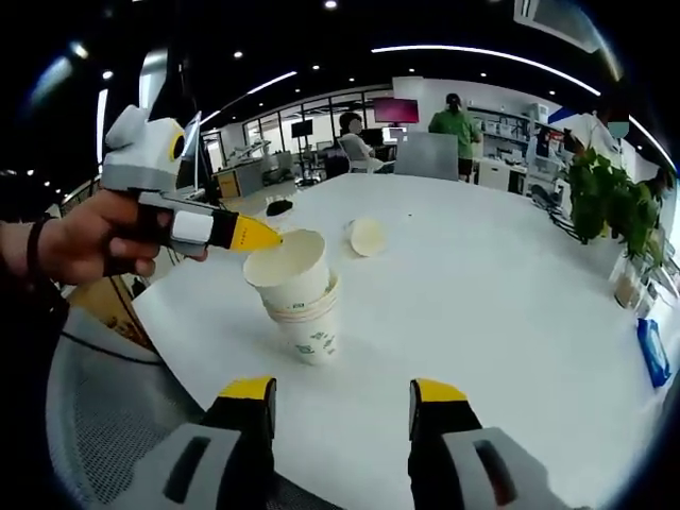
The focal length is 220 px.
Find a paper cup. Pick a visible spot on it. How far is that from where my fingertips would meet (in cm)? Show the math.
Where the fingertips would meet: at (360, 362), depth ≈ 12.8 cm
Paper cup: at (289, 273), depth ≈ 16.3 cm
Forward = object depth − fingertip depth = 16.3 − 12.8 = 3.5 cm
Right of the fingertips ≈ -5.0 cm
Down from the fingertips ≈ -5.3 cm
Distance = √(forward² + right² + down²) = √(3.5² + (-5.0)² + (-5.3)²) = 8.1 cm
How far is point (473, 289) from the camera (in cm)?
31.0
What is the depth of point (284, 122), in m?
5.006
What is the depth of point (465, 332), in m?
0.248
